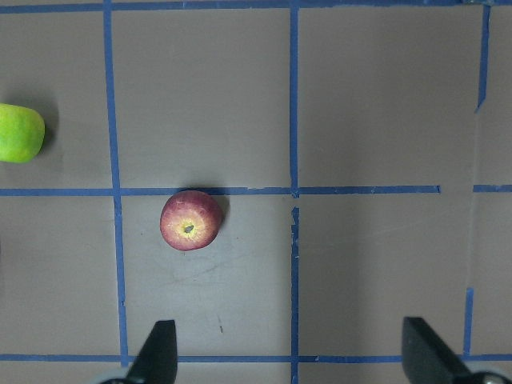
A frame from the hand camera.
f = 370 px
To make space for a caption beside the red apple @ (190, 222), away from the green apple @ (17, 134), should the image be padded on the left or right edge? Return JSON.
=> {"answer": "right"}
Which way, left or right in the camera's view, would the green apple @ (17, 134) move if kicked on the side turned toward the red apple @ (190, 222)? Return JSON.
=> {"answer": "left"}
